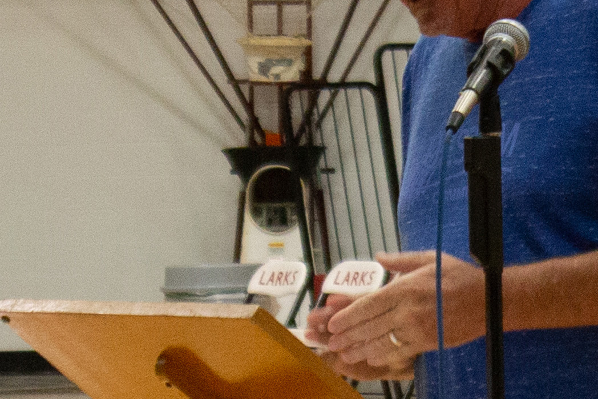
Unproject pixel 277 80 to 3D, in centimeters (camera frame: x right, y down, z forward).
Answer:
(-14, -75, 2287)

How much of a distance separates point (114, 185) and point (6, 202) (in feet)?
2.42

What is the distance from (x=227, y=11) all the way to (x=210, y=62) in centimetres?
89

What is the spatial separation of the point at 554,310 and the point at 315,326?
0.22 metres

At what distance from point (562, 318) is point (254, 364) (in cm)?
37

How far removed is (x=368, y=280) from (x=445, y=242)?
12758mm

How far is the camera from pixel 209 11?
24.1 m

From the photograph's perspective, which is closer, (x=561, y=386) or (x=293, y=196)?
(x=561, y=386)

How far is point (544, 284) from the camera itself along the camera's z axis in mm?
3161

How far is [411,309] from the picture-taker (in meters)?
3.09

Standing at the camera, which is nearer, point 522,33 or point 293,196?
point 522,33

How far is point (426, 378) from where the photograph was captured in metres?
3.62

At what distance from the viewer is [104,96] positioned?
24347mm

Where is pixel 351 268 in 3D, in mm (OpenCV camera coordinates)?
(240, 313, 16524)

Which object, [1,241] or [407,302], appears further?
[1,241]

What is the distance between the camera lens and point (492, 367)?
10.2ft

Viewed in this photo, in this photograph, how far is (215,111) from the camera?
24.2 m

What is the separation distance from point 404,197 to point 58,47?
67.8 feet

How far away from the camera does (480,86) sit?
314 centimetres

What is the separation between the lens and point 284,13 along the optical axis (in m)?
23.8

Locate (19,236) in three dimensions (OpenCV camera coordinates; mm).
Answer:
(-1867, 247, 24309)
